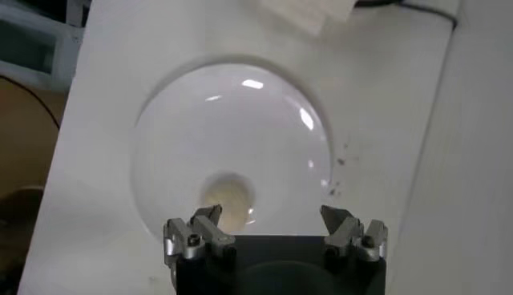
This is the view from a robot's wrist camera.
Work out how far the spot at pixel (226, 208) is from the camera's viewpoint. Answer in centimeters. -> 42.8 cm
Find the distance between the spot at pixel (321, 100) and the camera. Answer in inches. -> 17.8 in
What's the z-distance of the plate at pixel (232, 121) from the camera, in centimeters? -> 42.3 cm
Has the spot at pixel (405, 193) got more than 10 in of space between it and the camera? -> yep
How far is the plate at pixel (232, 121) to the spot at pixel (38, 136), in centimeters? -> 93.8 cm
